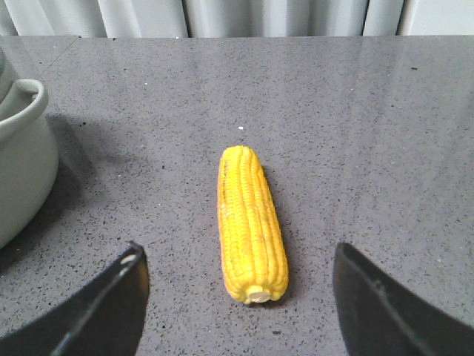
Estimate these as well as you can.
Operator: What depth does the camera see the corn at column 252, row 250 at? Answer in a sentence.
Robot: The depth is 26.6 centimeters.
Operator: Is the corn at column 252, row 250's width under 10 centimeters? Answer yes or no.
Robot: yes
